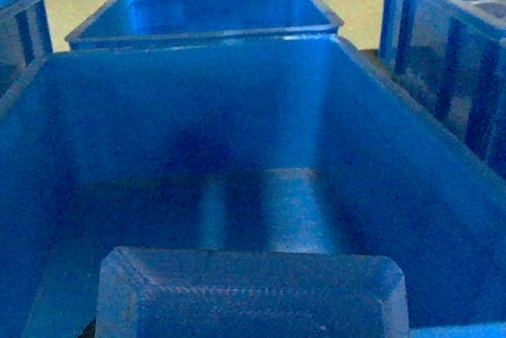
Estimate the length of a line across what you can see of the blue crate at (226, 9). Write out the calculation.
Physical span: about 32.7 cm
Opposite edges: (84, 21), (324, 2)
Span in pixels = sqrt((324 - 84)^2 + (21 - 2)^2) = 241 px
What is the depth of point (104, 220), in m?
0.54
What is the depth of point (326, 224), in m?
0.51
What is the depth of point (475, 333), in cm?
17.4
